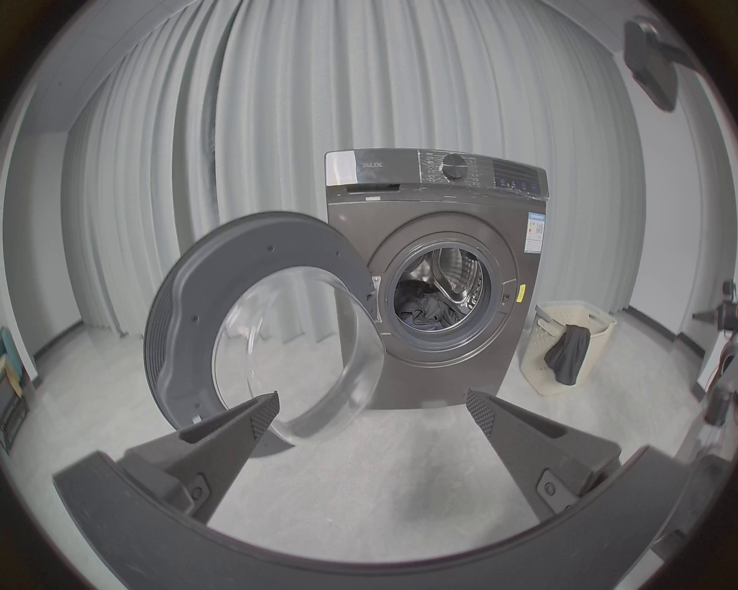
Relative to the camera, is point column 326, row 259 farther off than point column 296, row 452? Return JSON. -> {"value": false}
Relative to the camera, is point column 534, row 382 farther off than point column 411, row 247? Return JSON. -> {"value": true}
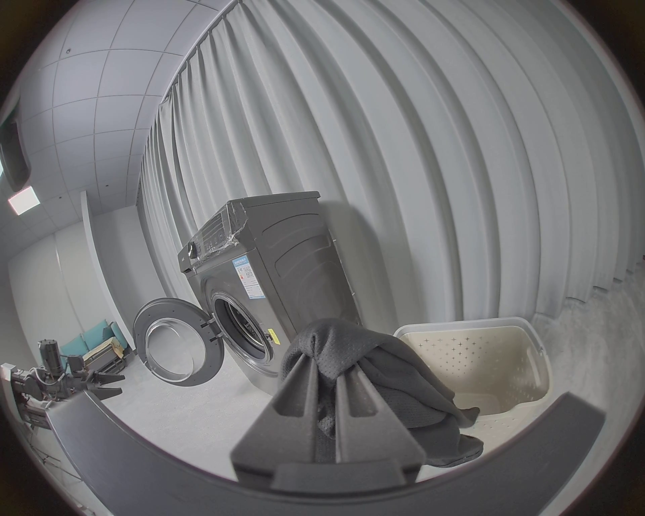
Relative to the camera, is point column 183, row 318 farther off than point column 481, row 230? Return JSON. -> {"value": true}
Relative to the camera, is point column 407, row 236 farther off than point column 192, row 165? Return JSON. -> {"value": false}
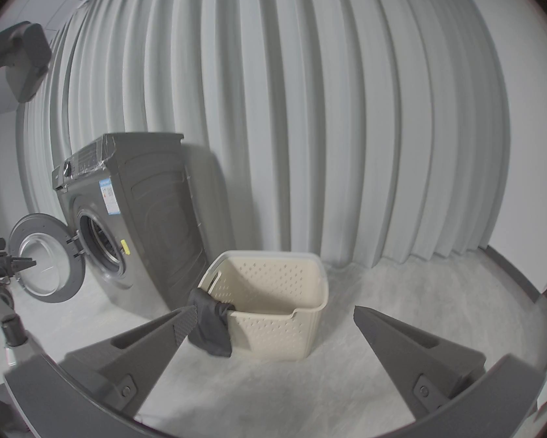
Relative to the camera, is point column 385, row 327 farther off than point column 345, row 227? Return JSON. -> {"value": false}
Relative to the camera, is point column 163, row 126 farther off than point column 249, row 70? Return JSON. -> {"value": true}
